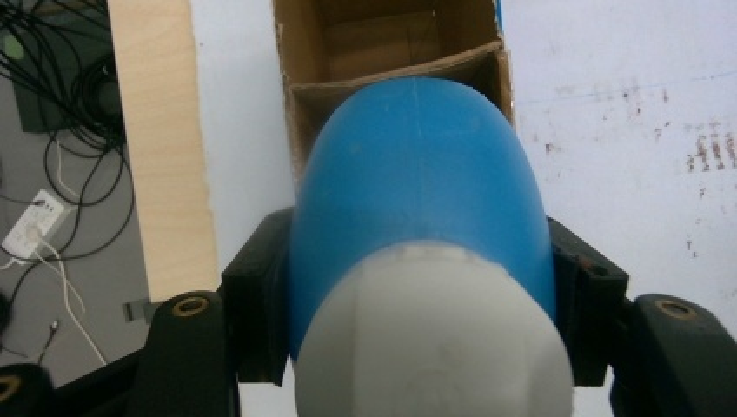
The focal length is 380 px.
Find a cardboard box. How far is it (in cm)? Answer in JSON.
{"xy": [353, 42], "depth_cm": 32.5}
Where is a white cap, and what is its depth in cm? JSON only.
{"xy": [431, 343], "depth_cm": 4.8}
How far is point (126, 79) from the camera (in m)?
0.369
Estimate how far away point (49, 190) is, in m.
1.086
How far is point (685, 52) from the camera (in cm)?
31.0
